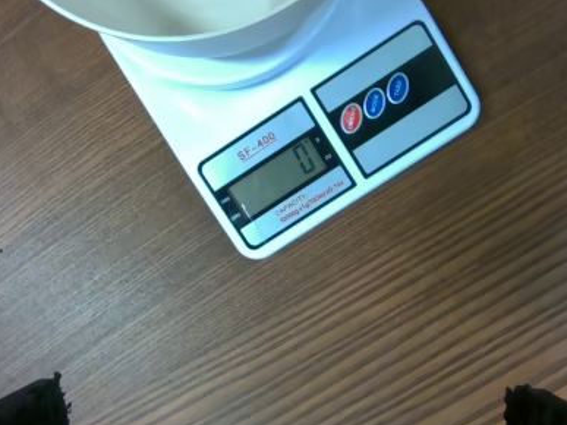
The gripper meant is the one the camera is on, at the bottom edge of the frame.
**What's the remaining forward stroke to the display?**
18 cm

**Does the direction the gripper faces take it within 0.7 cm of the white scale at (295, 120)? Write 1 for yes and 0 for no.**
0

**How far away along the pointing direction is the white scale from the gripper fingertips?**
18 cm

